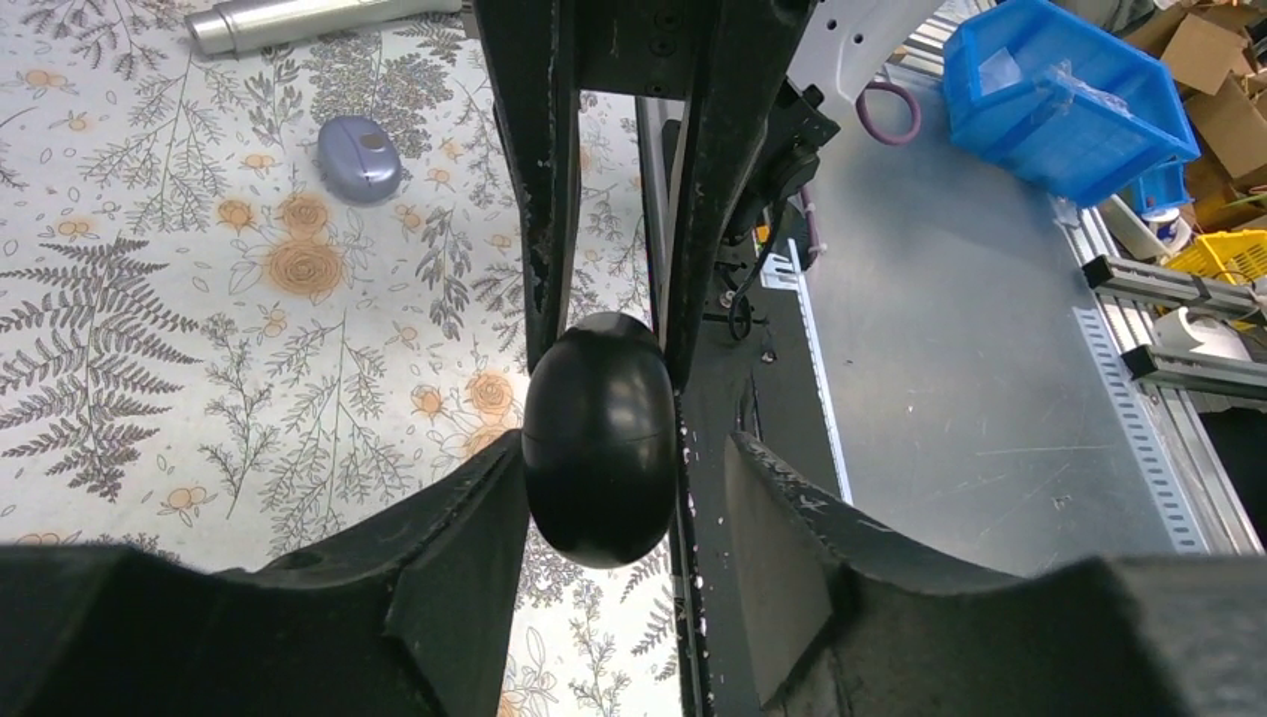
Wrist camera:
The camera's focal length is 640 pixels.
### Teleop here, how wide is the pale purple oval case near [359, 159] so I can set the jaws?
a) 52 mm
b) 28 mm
a

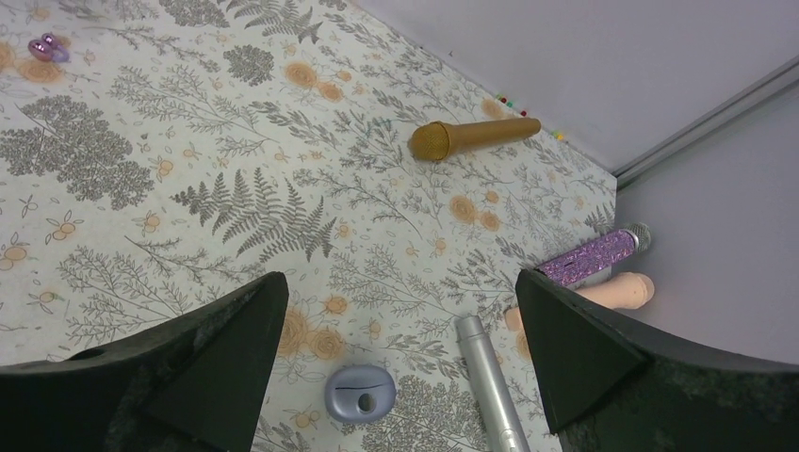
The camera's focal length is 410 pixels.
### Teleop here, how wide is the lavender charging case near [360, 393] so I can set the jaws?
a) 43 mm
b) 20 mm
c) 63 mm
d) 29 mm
c

